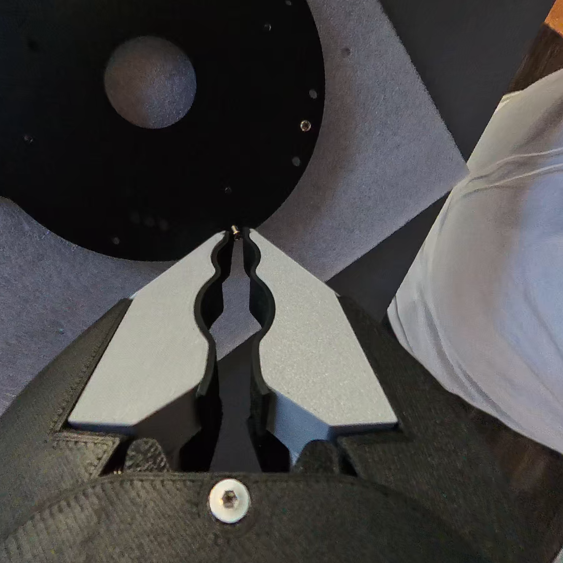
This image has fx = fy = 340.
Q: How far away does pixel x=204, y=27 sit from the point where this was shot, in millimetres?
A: 143 millimetres
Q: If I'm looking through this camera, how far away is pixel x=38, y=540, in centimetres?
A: 4.4 centimetres
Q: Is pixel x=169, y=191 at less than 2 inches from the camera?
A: no
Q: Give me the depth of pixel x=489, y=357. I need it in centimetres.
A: 28.7 centimetres
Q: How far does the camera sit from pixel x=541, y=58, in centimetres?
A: 137.6 centimetres
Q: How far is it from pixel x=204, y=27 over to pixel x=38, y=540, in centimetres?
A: 17.9 centimetres
